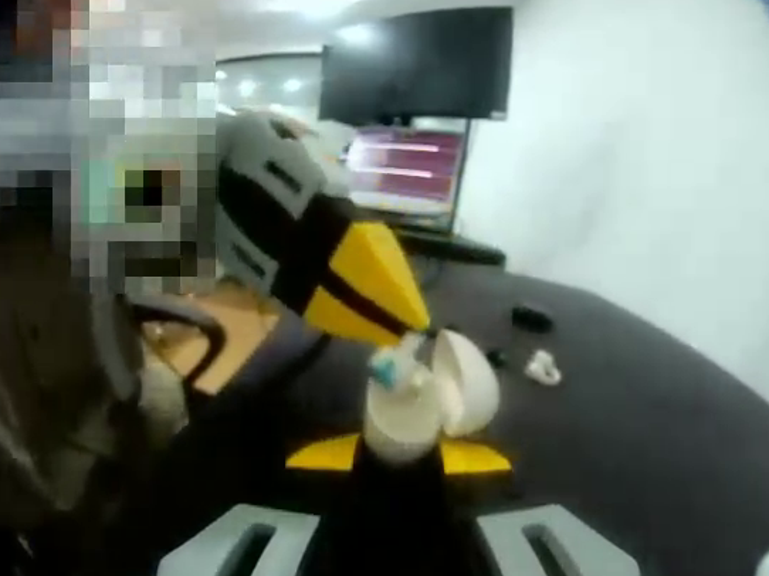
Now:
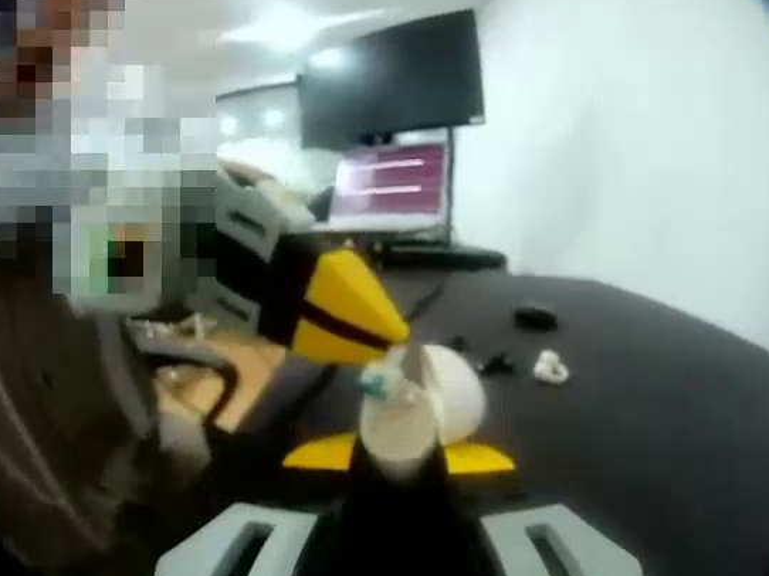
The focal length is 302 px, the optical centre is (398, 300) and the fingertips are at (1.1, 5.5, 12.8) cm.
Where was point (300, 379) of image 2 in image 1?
[287, 351]
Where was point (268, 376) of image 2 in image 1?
[258, 343]
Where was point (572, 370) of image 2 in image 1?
[565, 374]
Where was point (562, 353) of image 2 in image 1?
[555, 357]
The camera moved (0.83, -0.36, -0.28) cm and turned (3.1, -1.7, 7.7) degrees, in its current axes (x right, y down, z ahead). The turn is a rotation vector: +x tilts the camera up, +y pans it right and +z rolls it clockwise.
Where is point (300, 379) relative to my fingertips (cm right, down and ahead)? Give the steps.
Match in image 1: (287, 351)
Lens distortion: too large to triangulate
Depth ~ 20.4 cm
Right of the camera ~ -7.1 cm
Down from the camera ~ 5.7 cm
Offset = (right, down, depth) - fingertips = (-7.1, 5.7, 20.4) - (1.1, 5.5, 12.8) = (-8.2, 0.2, 7.6) cm
Between the fingers? no
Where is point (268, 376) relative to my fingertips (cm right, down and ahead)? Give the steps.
Match in image 1: (258, 343)
Lens distortion: small
With the camera's turn undone = (258, 343) rotated by (-3.1, 1.7, -7.7) degrees = (275, 377)
Parallax in x = 275 - 268 = 7 px, too small to triangulate
Depth ~ 20.4 cm
Right of the camera ~ -9.6 cm
Down from the camera ~ 5.6 cm
Offset = (right, down, depth) - fingertips = (-9.6, 5.6, 20.4) - (1.1, 5.5, 12.8) = (-10.7, 0.1, 7.6) cm
Between the fingers? no
